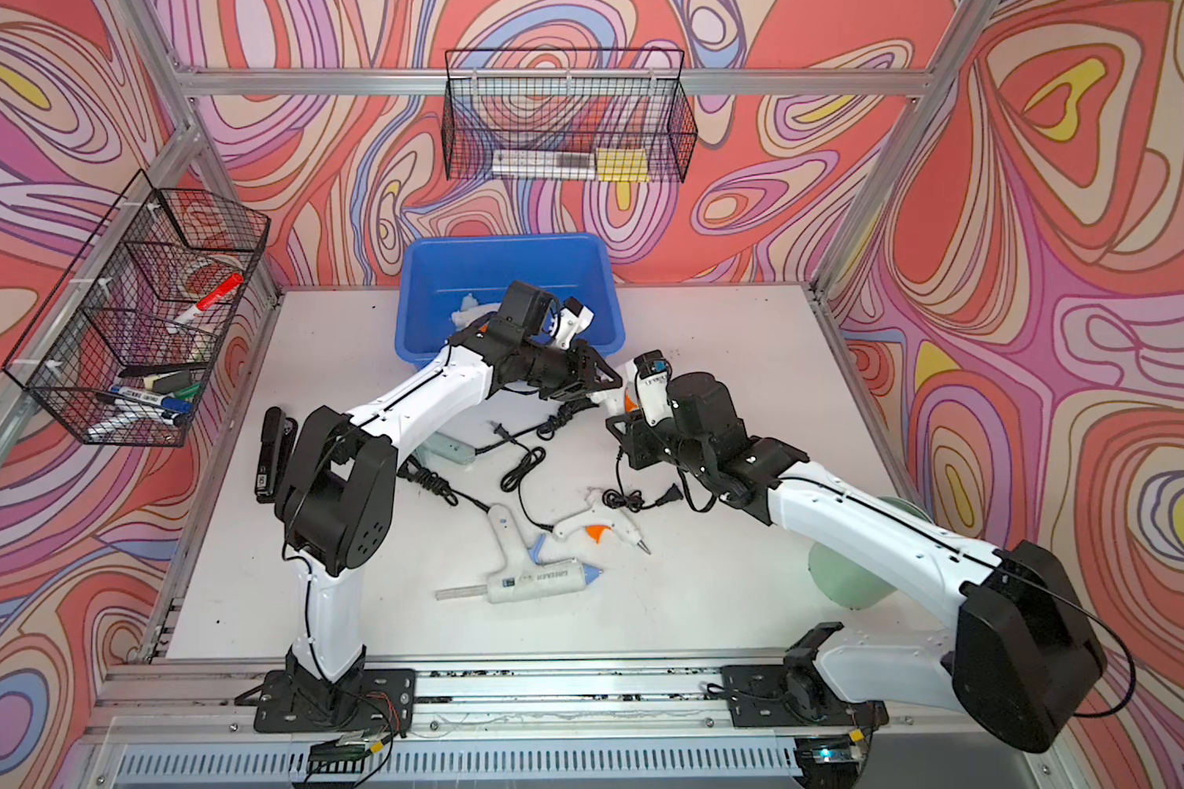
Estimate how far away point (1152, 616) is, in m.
0.615
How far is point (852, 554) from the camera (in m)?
0.518
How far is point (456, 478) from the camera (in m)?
0.948
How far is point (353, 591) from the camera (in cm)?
58.2
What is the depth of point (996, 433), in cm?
80.5
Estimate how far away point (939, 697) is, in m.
0.500
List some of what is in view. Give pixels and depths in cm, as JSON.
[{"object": "small mint glue gun", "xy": [469, 304], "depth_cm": 116.3}, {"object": "large white blue glue gun", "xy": [525, 577], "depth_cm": 81.0}, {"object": "large mint glue gun", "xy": [449, 447], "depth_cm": 96.0}, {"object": "clear box in basket", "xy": [507, 164], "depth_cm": 83.8}, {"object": "blue plastic storage box", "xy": [445, 270], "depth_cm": 116.5}]
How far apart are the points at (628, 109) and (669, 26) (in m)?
0.139
